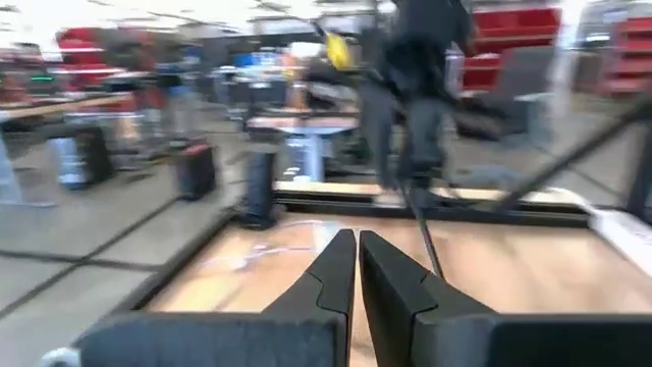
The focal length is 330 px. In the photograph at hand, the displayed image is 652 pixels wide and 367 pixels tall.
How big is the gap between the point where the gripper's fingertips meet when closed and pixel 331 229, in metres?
0.51

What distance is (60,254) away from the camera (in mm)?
2025

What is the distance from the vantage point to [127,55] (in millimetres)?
3603

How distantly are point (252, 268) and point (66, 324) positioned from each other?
155.0 cm

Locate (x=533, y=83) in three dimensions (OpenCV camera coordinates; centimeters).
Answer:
(166.5, -83.6, 265.5)

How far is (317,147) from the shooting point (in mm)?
2196

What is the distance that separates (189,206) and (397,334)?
279.4 centimetres

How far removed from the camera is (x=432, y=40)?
0.830 feet

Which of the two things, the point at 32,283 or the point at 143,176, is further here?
the point at 143,176

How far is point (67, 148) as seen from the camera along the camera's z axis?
9.456 ft

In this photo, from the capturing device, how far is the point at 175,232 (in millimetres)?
2247

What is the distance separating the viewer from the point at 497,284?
448 mm

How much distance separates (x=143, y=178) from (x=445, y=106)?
3.57m

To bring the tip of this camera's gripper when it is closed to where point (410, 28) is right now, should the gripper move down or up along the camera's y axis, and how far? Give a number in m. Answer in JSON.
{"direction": "up", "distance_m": 0.137}

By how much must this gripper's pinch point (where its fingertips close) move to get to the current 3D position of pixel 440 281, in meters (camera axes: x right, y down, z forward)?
(0.014, 0.001, -0.040)

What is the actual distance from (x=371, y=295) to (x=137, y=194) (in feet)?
10.80

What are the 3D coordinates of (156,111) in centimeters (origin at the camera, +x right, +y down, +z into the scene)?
(-204.6, -88.8, 391.3)

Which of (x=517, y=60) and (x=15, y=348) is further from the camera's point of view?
(x=517, y=60)

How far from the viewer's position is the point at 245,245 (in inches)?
22.40

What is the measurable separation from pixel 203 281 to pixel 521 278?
45.1 centimetres

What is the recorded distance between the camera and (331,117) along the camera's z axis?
2104 mm

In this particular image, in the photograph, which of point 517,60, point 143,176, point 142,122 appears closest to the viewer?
point 517,60

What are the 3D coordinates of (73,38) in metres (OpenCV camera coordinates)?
(-2.648, -1.540, 3.403)

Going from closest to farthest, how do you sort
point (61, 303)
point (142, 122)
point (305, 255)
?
point (305, 255) → point (61, 303) → point (142, 122)

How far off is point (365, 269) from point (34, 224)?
319.7cm

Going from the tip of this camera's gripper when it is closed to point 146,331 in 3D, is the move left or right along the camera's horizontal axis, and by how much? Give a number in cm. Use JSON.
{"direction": "left", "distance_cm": 3.0}

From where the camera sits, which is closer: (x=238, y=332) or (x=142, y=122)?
(x=238, y=332)
